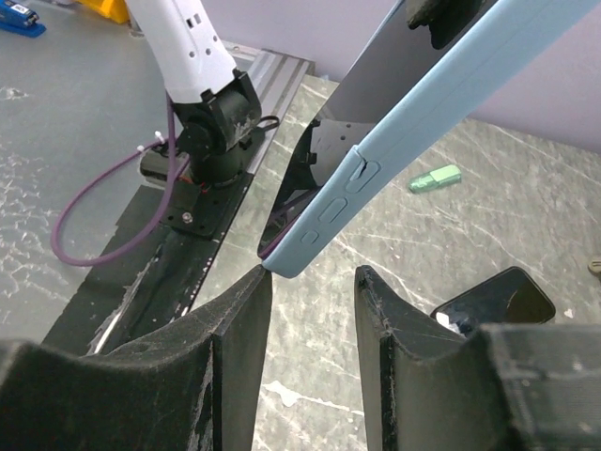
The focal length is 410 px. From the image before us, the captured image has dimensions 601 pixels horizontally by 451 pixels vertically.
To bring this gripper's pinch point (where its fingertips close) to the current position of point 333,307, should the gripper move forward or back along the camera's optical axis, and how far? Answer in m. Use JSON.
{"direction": "forward", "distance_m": 0.315}

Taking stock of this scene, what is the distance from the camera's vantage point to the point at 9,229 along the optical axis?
491 millimetres

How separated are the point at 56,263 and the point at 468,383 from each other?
0.518 metres

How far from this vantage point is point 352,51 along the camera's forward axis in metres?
0.677

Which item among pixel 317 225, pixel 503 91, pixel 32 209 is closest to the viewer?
pixel 317 225

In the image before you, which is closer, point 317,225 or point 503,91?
point 317,225

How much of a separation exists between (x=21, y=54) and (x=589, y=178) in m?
0.927

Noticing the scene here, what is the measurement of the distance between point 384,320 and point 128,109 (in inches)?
24.47

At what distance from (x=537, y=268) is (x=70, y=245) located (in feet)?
1.887

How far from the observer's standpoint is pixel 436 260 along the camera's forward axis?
0.509 meters

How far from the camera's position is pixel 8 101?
2.000ft

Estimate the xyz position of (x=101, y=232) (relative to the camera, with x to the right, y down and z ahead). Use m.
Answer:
(-0.233, 0.008, 0.495)

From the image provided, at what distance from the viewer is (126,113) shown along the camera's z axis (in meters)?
0.610

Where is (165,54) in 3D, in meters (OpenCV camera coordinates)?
(-0.129, -0.165, 0.400)

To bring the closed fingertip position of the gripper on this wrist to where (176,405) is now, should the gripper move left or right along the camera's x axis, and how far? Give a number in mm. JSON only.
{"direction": "left", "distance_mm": 23}

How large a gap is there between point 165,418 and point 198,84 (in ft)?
1.298

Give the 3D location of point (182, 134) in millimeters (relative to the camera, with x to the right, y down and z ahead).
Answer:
(-130, -101, 461)

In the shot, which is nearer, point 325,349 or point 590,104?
point 325,349

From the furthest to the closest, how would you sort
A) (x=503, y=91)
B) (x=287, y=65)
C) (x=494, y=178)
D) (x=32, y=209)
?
(x=287, y=65), (x=503, y=91), (x=494, y=178), (x=32, y=209)

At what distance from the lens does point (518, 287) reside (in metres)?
0.483

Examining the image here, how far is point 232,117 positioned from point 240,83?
39 mm

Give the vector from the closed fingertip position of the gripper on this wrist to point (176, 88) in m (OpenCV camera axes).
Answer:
(-0.131, -0.157, 0.272)

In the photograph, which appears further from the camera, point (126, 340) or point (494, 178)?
point (494, 178)

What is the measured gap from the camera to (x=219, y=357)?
0.268 ft

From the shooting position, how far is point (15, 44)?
68.3cm

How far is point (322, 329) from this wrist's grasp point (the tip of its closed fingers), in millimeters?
315

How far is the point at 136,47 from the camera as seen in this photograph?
0.702 m
